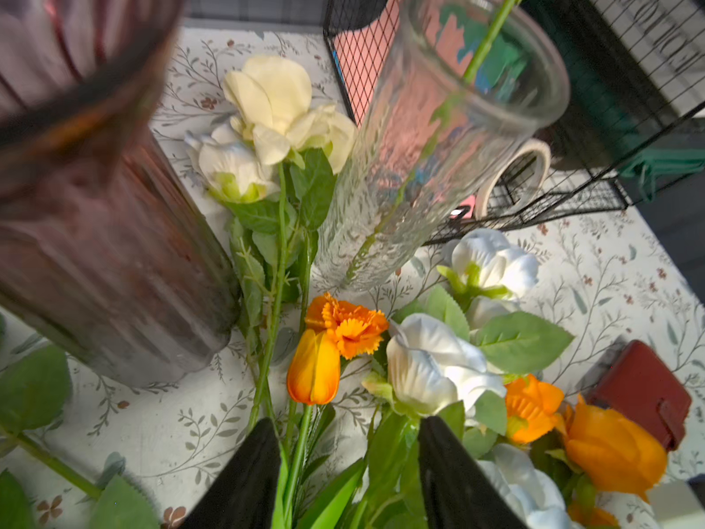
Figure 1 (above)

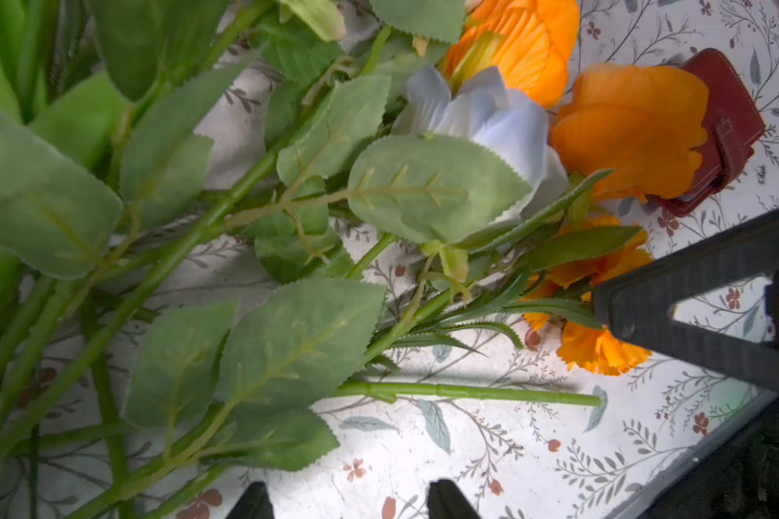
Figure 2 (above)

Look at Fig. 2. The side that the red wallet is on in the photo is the right.
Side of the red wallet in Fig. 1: right.
